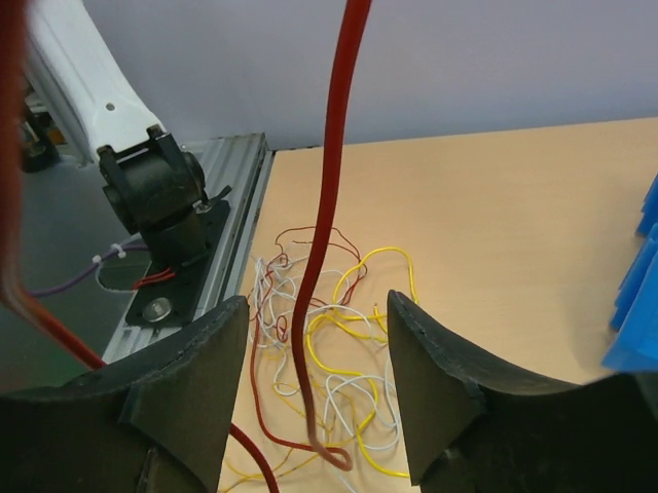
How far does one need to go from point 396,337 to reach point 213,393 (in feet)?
0.190

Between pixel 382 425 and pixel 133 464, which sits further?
pixel 382 425

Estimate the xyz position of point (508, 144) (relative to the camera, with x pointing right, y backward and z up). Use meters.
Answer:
(0.248, -0.565, 0.147)

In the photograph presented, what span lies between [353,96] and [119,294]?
43.1cm

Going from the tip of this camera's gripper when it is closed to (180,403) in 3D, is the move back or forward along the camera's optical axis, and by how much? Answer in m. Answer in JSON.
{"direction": "back", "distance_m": 0.066}

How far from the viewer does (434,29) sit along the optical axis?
0.558 meters

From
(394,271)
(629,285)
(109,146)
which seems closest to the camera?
(629,285)

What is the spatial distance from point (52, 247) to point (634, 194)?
71.5 centimetres

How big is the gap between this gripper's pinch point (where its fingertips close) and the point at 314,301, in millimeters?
256

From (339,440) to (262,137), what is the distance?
1.662ft

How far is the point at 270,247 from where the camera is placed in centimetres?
47.3

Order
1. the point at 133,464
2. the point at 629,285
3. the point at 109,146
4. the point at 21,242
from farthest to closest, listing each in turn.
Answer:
the point at 21,242 → the point at 109,146 → the point at 629,285 → the point at 133,464

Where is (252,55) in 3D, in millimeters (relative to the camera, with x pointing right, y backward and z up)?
(-115, -591, 283)

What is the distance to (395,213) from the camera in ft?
1.599

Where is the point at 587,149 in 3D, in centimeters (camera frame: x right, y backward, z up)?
(33.9, -53.2, 13.3)

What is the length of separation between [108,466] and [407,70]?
0.631 meters

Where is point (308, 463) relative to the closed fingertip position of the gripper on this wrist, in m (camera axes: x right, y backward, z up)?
(-0.011, -0.145, -0.137)

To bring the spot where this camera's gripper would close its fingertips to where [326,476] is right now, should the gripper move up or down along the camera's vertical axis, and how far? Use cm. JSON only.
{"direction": "down", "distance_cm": 14.1}

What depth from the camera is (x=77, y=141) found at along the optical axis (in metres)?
0.623

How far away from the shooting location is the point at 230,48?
0.585 m

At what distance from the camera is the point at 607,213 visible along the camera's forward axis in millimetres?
439

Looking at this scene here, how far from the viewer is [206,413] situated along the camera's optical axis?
0.098 m

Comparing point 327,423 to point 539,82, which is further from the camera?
point 539,82

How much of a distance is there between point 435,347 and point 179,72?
0.647 meters

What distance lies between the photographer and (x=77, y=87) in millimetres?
341

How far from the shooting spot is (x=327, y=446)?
0.985ft

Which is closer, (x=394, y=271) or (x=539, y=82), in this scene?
(x=394, y=271)
